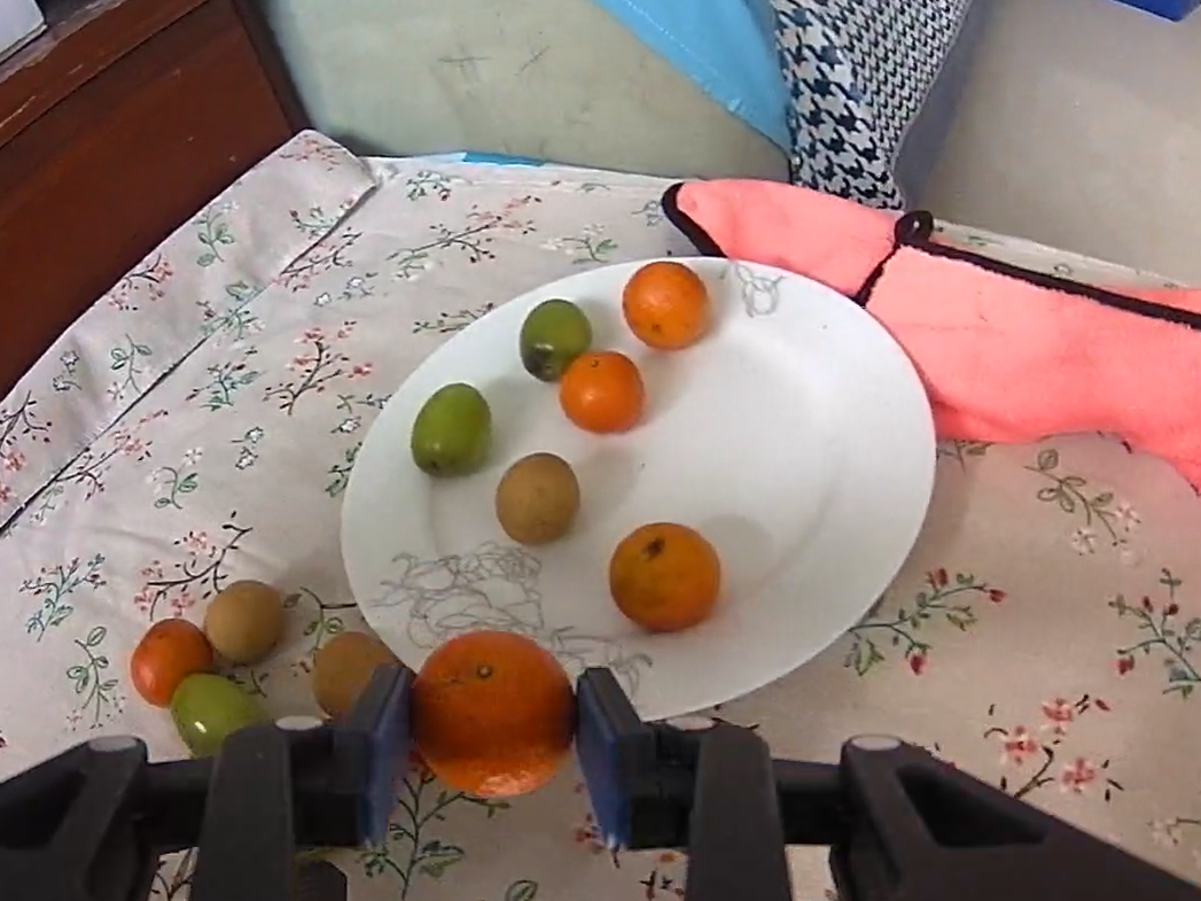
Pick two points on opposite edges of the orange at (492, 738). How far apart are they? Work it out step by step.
Physical span ~ 2.6 cm
Edges: (492, 630), (492, 797)
Apparent span = 797 - 630 = 167 px
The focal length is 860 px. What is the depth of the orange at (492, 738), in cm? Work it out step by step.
Depth = focal length * physical span / apparent span = 860 * 2.6 / 167 = 13.4 cm
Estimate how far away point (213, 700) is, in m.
0.253
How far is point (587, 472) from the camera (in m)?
0.293
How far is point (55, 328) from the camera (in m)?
0.427
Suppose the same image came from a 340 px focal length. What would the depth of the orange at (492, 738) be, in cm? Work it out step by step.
Depth = focal length * physical span / apparent span = 340 * 2.6 / 167 = 5.3 cm
